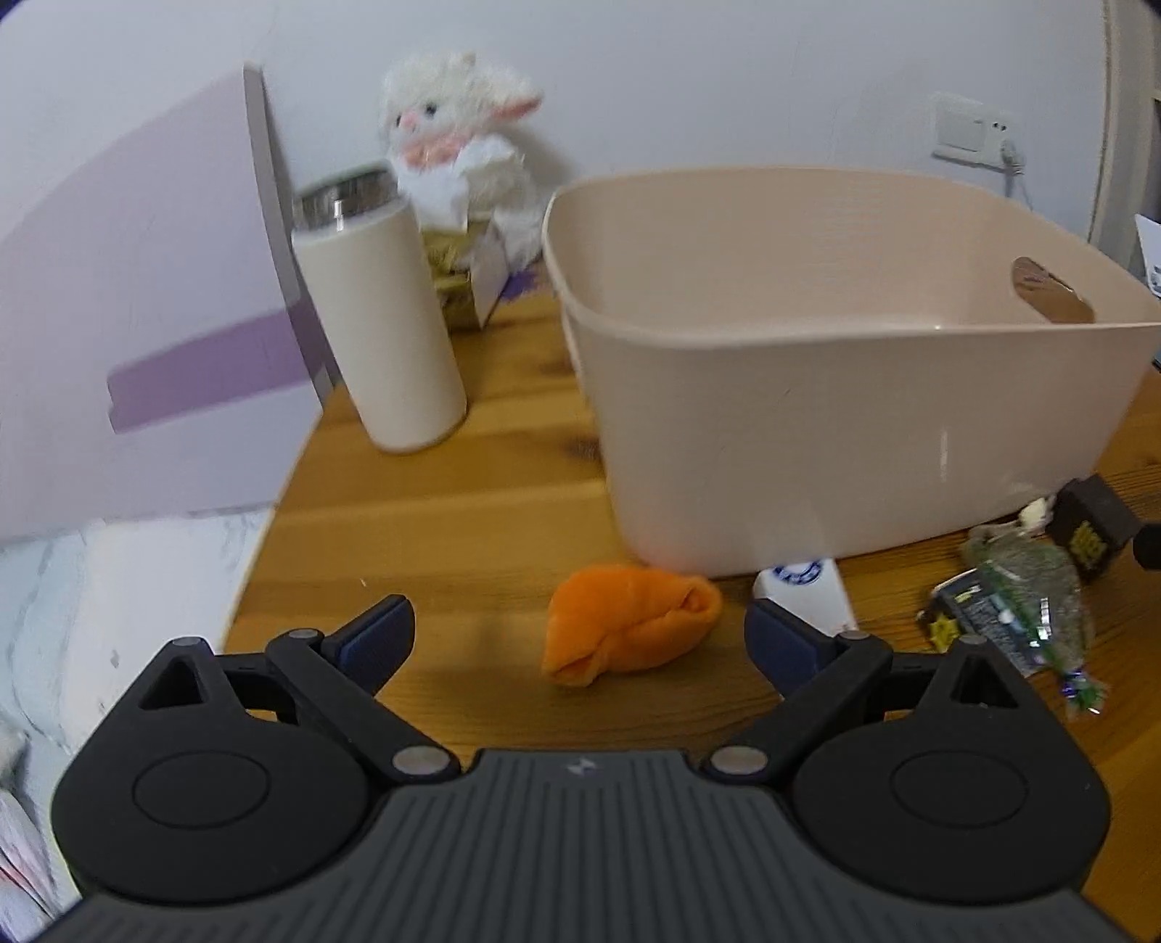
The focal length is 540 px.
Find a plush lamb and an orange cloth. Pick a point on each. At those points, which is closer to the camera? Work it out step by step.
Plush lamb: at (445, 106), depth ≈ 38.8 cm
Orange cloth: at (610, 616), depth ≈ 18.4 cm
Depths: 18.4 < 38.8
Closer to the camera: orange cloth
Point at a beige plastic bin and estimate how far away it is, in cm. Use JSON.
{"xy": [816, 365], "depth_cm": 12.8}
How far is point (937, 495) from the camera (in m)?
0.175
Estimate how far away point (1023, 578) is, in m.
0.157
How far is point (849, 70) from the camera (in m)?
0.436
